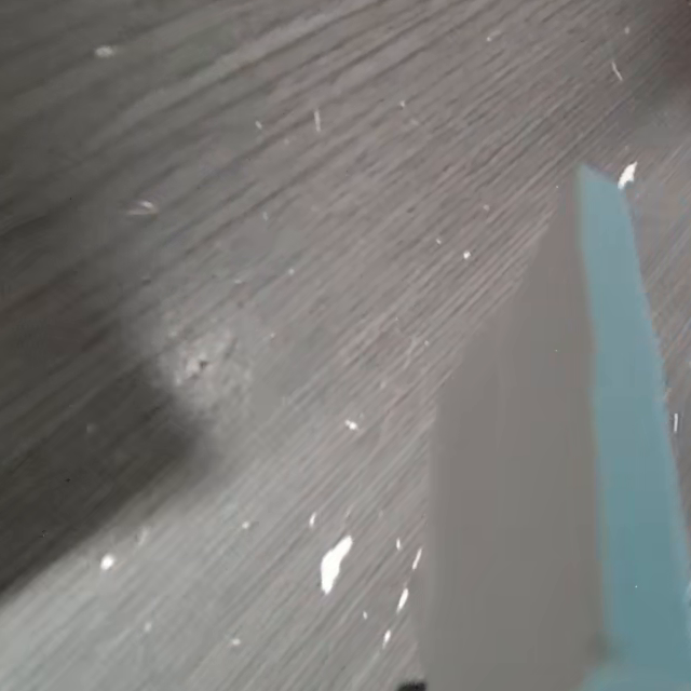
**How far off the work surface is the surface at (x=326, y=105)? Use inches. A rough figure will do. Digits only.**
0

